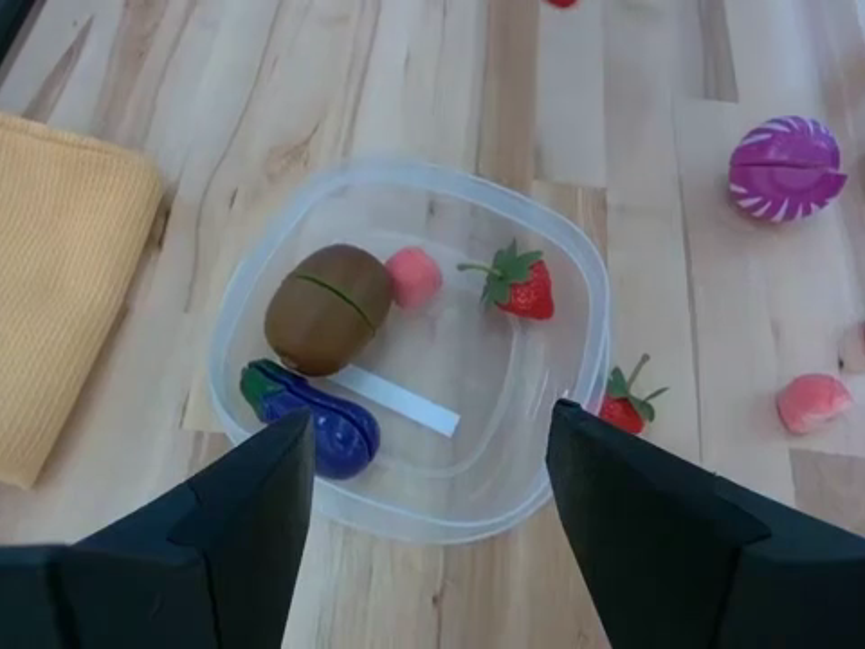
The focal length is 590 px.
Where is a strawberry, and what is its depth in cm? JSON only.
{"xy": [518, 289], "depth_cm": 28.7}
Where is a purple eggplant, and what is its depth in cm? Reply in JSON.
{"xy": [278, 390], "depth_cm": 26.7}
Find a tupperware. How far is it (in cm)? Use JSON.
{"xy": [453, 484], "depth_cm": 27.7}
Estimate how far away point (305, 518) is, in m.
0.096
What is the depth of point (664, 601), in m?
0.070
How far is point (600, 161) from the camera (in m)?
0.358
